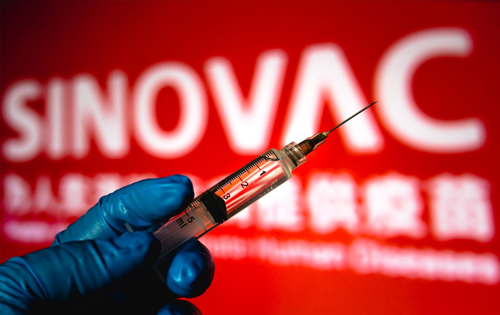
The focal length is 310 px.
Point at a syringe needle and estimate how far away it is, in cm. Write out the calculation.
Position in the image: (322, 135)
Edge pixels: (300, 149), (377, 101)
Span in pixels = √((377 - 300)² + (149 - 101)²) = 91 px
Actual span ≈ 3.8 cm
Distance from the camera = focal length · actual span / span in pixels = 310 · 3.8 / 91 = 12.9 cm
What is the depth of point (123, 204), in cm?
14.0
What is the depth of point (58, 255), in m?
0.110
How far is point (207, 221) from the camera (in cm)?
13.1
